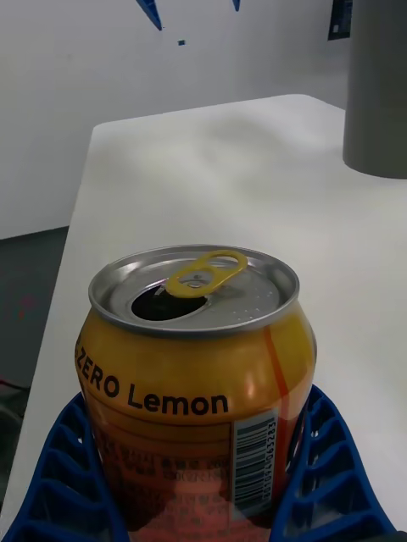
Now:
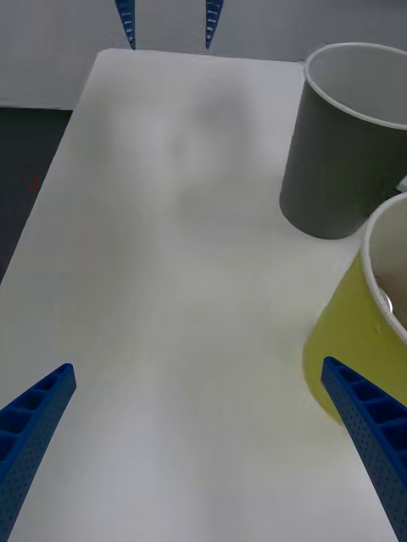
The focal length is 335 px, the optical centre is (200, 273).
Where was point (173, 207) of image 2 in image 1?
[238, 197]
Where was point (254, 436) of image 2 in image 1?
out of view
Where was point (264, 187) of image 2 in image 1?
[324, 163]
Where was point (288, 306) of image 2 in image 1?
out of view
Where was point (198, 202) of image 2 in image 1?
[264, 188]
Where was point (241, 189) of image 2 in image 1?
[301, 170]
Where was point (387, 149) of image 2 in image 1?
out of view
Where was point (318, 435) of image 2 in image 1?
out of view
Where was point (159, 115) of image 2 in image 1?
[178, 146]
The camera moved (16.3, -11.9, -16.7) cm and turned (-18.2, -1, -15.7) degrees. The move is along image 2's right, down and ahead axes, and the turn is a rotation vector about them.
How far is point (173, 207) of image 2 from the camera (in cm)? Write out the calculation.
Match in image 1: (238, 197)
Lens distortion: small
Without the rotation = (238, 197) rotated by (18.2, 1, 15.7) degrees = (287, 90)
Parallax in y = 90 − 207 = -117 px
Pixels from centre = 90 − 273 = -183 px
Depth = (focal length × move down − pixels from centre × move ahead) / parallax = (335 × (-11.9) − (-183) × (-16.7)) / (-117) = (-3986.5 − 3056.1) / (-117) = -7042.6 / (-117) = 60.2 cm
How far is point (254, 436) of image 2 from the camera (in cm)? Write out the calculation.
Match in image 1: out of view, so can't triangulate
Depth ≈ 40.1 cm
